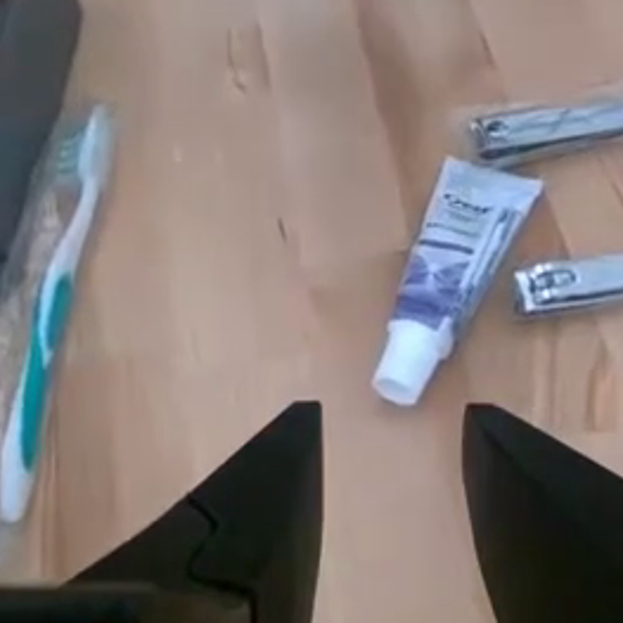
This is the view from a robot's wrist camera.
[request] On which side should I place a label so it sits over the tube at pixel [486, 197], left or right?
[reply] Right
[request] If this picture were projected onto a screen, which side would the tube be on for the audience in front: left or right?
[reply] Right
